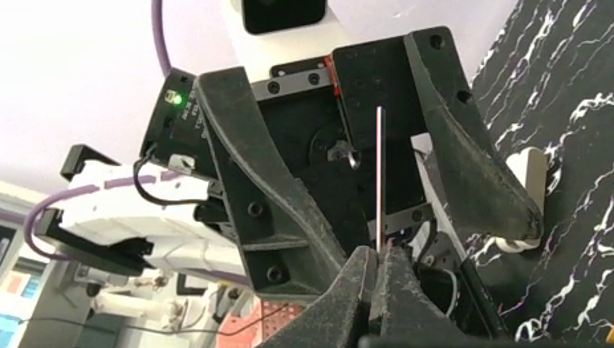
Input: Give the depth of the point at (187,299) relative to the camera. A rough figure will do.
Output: 159 cm
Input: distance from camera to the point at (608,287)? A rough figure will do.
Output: 43 cm
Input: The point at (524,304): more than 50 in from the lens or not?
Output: no
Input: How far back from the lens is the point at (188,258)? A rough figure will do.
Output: 59 cm
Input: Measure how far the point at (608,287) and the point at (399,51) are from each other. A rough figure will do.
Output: 29 cm
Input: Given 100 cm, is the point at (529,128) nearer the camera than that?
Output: yes
